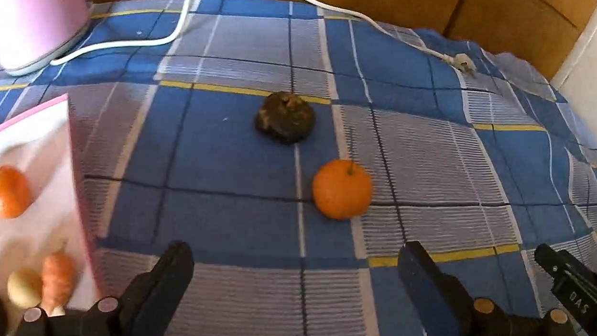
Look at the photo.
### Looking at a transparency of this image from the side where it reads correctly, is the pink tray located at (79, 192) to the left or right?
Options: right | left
left

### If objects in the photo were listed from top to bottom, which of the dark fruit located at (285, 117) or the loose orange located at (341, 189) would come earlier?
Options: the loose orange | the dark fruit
the dark fruit

